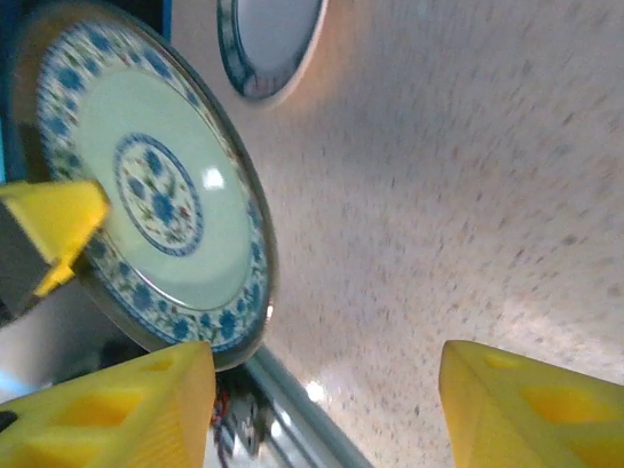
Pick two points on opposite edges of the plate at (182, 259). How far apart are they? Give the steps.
True size ~ 13.9 cm
Edges: (80, 1), (226, 368)
Size in pixels = sqrt((226 - 80)**2 + (368 - 1)**2) = 395 px
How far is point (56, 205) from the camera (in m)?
0.20
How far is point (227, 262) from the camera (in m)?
0.17
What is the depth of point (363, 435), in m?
0.30
